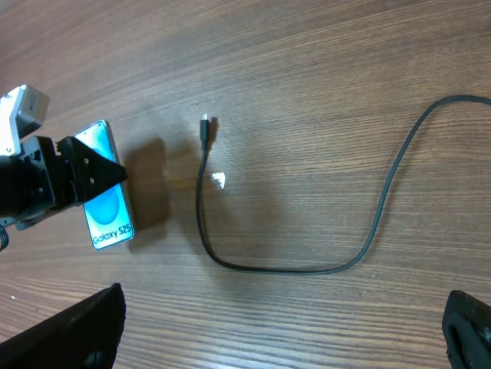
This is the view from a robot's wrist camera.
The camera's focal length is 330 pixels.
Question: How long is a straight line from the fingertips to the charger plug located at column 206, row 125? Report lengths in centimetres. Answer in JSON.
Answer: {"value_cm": 31.9}

